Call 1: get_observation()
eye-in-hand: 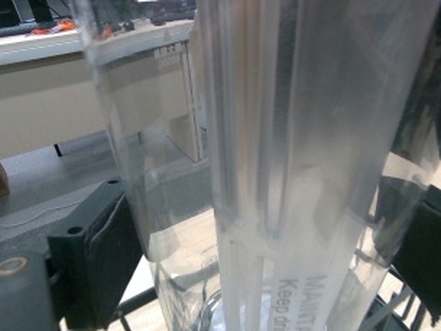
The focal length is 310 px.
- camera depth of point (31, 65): 120 centimetres.
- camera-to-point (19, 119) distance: 127 centimetres.
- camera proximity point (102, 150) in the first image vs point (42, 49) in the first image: Point (42, 49) in the first image.
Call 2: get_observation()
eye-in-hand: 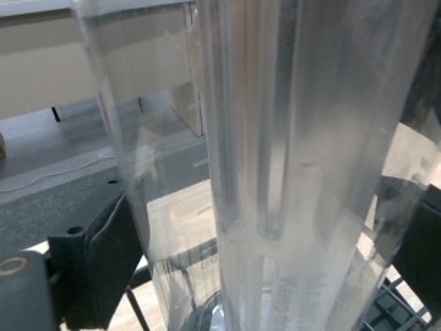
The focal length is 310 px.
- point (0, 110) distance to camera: 124 centimetres.
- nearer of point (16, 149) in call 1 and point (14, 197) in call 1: Point (16, 149) in call 1.
